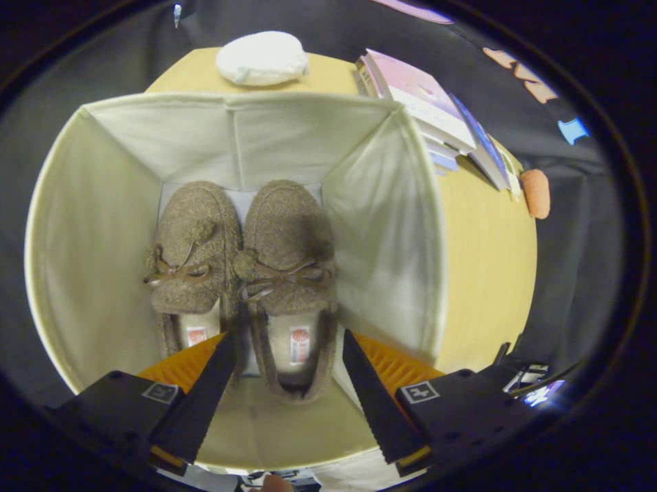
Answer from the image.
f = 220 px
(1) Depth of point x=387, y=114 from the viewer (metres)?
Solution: about 0.108 m
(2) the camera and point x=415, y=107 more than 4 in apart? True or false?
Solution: true
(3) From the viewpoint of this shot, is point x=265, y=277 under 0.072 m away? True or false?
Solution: false
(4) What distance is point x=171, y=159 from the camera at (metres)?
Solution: about 0.138 m
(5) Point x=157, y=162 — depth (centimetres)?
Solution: about 13.8 cm
